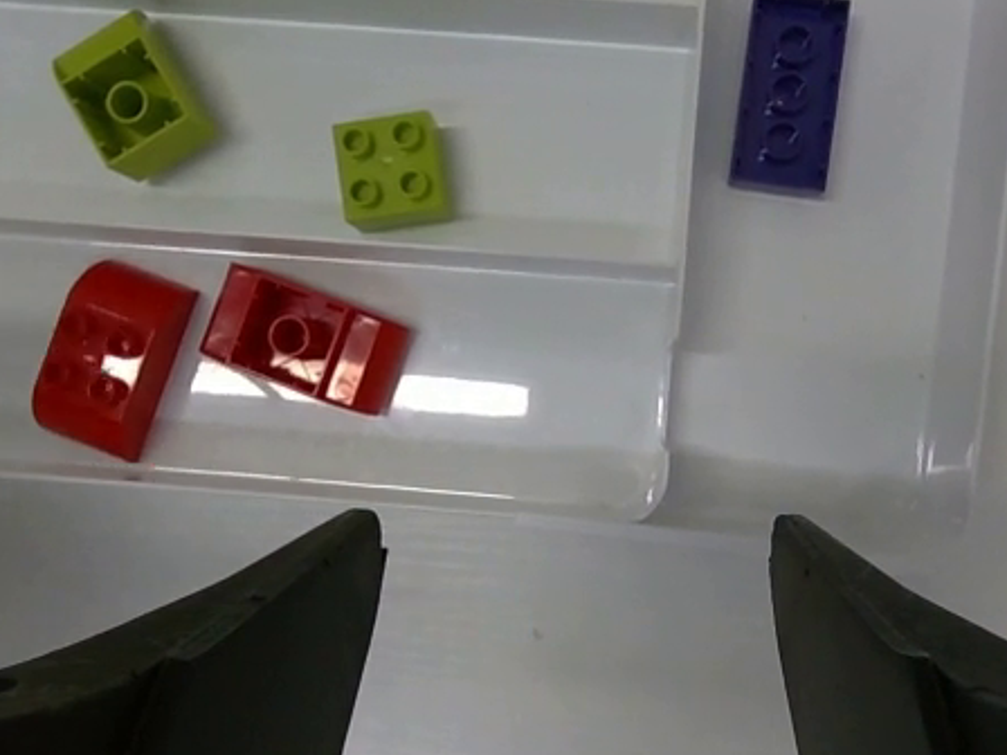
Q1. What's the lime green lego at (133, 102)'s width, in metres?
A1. Around 0.035 m across.

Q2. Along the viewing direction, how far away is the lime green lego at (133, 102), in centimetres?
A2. Maybe 28.6 cm.

